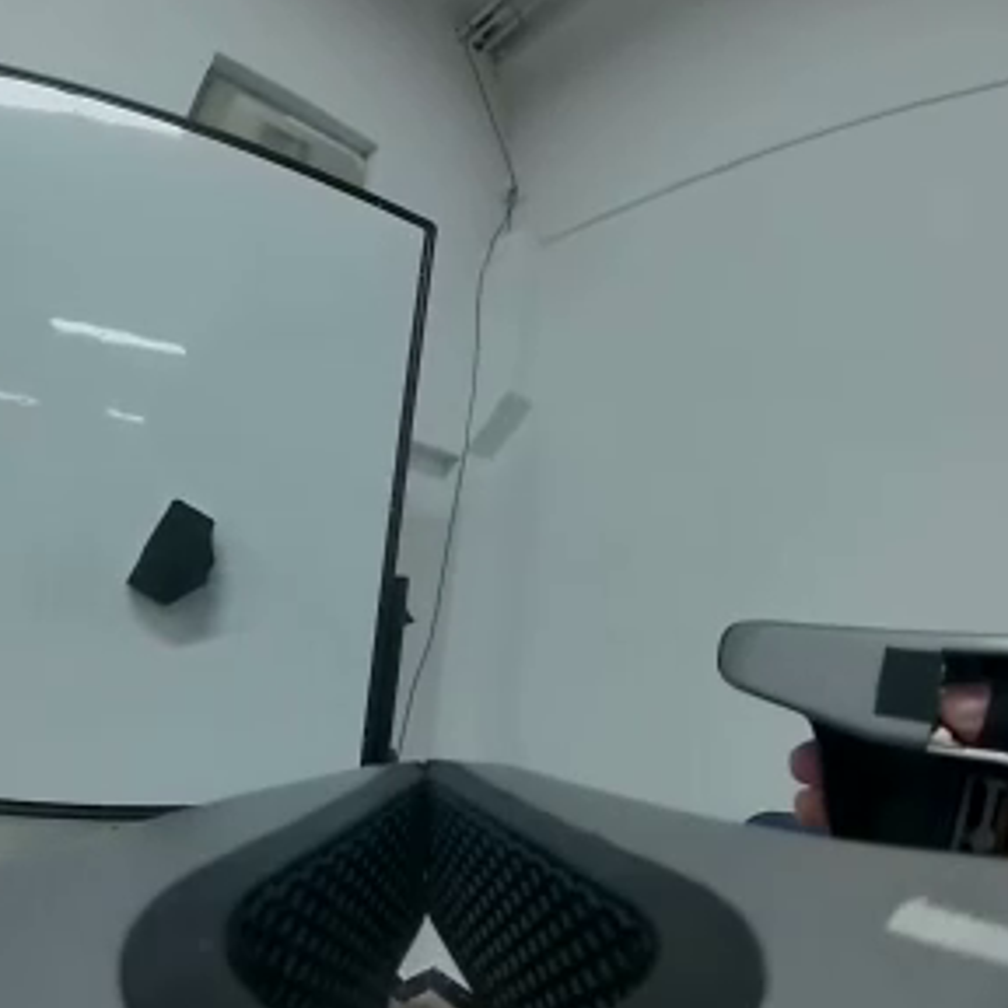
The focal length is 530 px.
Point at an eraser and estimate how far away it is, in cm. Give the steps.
Pixel: (176, 547)
Edge pixels: (157, 602), (202, 511)
Apparent span = sqrt((202 - 157)^2 + (602 - 511)^2) = 102 px
Real span: about 11.0 cm
Distance from the camera = focal length * real span / apparent span = 530 * 11.0 / 102 = 57.2 cm
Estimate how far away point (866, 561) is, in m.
0.78
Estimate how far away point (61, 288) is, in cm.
50.5
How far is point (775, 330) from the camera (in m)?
0.96
